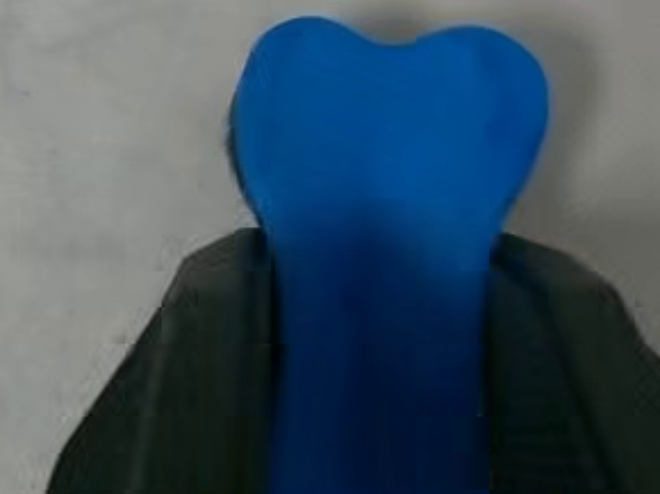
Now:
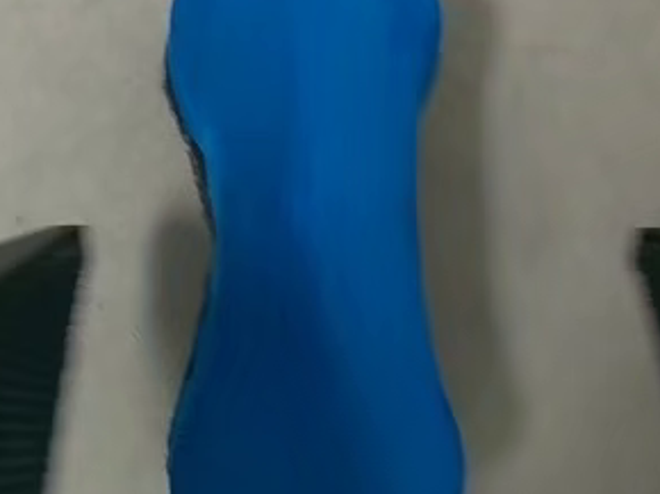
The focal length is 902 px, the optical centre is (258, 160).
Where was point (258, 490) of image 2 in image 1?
moved
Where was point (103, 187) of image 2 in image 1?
out of view
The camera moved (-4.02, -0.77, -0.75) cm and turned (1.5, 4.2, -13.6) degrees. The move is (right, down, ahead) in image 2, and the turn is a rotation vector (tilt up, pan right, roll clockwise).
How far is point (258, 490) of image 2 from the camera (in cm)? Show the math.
In image 1: it moved, so can't triangulate
Estimated depth ≈ 9.9 cm
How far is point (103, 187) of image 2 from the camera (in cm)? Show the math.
In image 1: out of view, so can't triangulate
Estimated depth ≈ 12.4 cm
